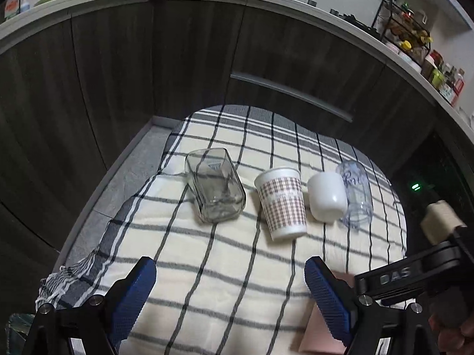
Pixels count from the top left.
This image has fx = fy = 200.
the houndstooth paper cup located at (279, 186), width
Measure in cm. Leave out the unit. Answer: 5.8
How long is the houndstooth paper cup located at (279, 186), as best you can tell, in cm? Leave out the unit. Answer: 9.6
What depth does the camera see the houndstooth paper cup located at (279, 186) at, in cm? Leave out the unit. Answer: 26.9
